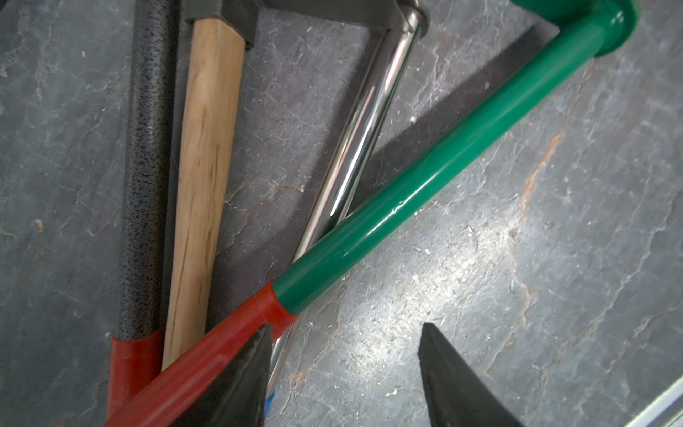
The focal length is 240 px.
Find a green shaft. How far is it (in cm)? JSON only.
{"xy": [331, 258], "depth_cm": 12.1}
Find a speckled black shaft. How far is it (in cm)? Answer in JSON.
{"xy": [146, 248], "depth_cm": 14.8}
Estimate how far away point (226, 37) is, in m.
0.14
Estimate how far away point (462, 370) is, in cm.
7.1
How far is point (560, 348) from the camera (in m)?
0.16
